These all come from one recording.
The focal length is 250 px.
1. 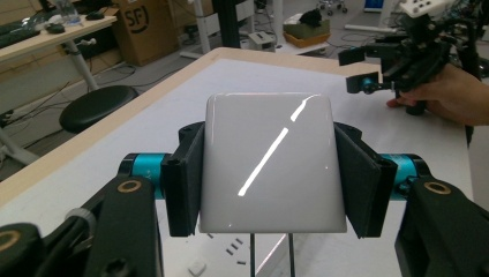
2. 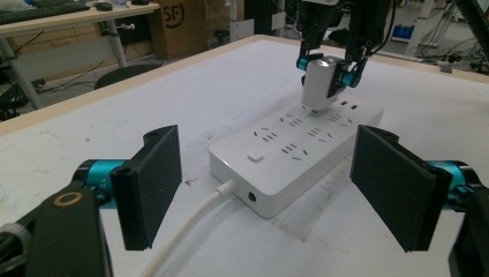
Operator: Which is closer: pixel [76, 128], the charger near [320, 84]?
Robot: The charger near [320, 84]
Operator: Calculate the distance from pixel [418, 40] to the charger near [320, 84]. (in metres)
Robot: 2.94 meters
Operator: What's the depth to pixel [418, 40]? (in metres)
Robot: 2.50 meters
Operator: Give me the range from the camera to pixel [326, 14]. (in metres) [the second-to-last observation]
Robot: 3.09 meters
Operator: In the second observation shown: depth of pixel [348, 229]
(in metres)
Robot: 0.20 meters
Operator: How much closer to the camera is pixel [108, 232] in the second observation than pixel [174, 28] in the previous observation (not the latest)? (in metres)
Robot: 2.46 meters
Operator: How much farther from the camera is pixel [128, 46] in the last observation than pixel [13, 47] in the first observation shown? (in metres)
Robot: 1.36 meters
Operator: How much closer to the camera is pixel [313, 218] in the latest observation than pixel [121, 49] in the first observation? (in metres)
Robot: 2.25 meters
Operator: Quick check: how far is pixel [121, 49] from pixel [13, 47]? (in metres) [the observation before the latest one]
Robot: 1.50 meters
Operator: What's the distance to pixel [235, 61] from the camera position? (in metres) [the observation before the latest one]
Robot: 0.62 meters
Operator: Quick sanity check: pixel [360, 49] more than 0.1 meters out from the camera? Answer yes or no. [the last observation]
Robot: Yes
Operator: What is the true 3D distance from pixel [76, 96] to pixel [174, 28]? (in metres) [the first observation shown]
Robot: 1.21 meters
